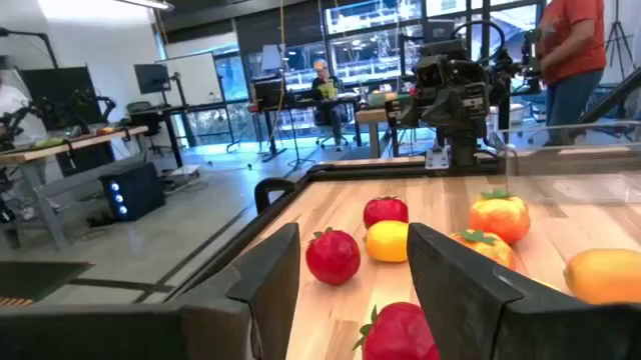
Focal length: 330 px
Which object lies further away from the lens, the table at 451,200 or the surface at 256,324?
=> The more distant is the table at 451,200.
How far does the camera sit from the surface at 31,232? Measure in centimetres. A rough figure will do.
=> 331 centimetres or so.
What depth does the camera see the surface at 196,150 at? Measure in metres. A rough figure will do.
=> 5.61 metres from the camera.
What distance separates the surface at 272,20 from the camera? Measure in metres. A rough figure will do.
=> The depth is 4.78 metres.
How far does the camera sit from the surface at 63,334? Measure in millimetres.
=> The surface at 63,334 sits about 35 millimetres away.
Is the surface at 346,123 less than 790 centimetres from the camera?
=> Yes.
